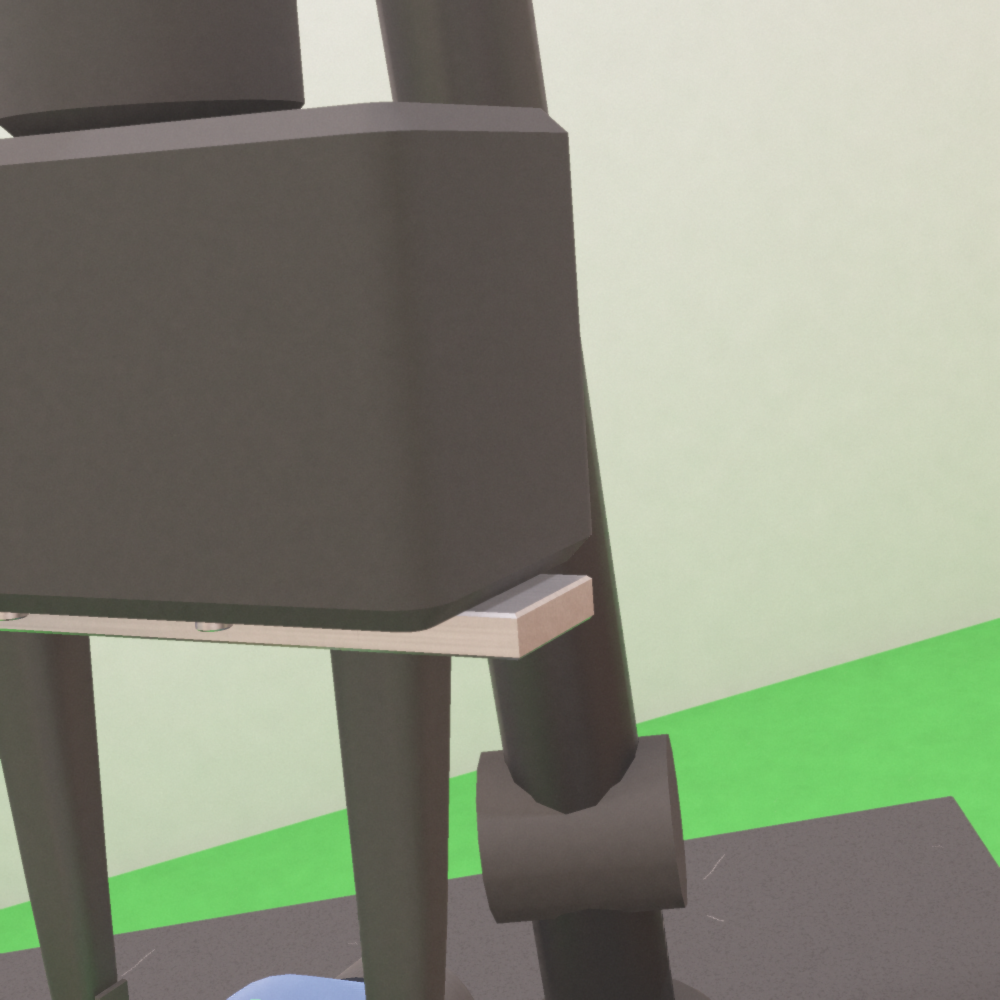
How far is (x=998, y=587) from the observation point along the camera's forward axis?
123.02 inches

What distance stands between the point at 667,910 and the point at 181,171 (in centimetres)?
79.7

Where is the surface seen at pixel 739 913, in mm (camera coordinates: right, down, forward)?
(125, 217, 946)

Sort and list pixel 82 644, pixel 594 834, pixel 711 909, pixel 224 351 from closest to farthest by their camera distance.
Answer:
pixel 224 351 → pixel 82 644 → pixel 594 834 → pixel 711 909

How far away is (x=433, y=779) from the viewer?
0.25m

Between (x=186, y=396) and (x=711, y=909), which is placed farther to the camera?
(x=711, y=909)

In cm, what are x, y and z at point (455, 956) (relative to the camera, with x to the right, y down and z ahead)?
(-2.3, 24.0, 94.9)

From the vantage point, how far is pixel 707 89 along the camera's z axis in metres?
2.73

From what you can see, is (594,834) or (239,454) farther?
(594,834)

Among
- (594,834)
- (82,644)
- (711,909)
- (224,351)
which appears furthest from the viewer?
(711,909)

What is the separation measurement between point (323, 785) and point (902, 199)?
130.2 cm

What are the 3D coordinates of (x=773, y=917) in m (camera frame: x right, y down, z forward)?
(0.142, 0.217, 0.938)

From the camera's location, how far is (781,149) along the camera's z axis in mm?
2794

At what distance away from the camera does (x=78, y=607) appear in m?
0.24

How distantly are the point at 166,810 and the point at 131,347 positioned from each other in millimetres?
2597

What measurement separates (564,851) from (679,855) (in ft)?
0.17

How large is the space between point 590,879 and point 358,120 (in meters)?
0.57

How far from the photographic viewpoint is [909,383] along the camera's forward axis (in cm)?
296.9

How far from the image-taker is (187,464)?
0.22 meters

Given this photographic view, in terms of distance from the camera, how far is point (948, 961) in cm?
87.7

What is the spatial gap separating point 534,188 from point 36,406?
0.07m

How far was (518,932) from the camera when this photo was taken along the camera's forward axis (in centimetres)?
96.2

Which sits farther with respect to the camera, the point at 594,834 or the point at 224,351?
the point at 594,834
